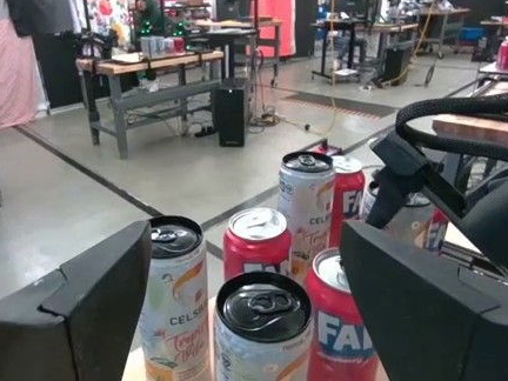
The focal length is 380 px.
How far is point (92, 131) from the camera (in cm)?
403.8
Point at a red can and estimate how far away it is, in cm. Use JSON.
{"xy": [258, 235], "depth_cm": 33.5}
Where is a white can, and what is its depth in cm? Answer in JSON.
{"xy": [174, 326], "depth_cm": 27.8}
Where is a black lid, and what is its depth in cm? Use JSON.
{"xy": [263, 308], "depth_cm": 21.1}
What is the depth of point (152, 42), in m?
3.452
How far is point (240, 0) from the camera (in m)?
4.596
